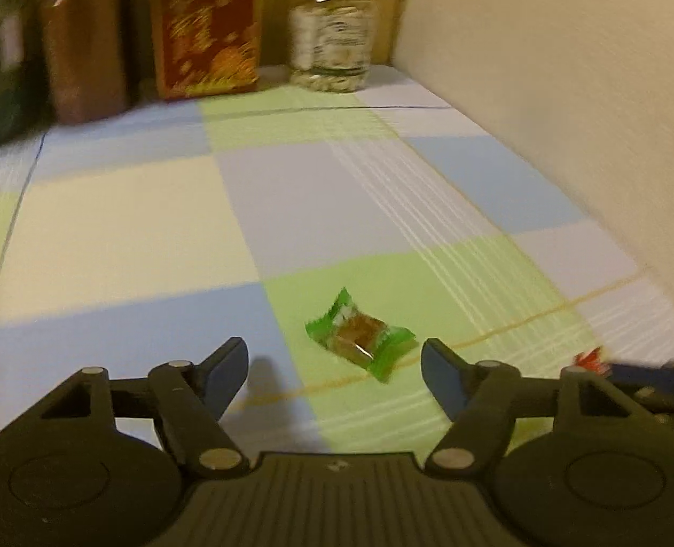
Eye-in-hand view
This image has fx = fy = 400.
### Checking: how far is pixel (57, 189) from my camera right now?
Looks like 0.253 m.

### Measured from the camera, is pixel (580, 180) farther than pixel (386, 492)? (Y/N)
Y

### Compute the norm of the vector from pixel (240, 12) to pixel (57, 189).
0.240 m

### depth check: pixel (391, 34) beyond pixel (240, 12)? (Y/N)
Y

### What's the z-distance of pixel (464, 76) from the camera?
It's 0.417 m away.

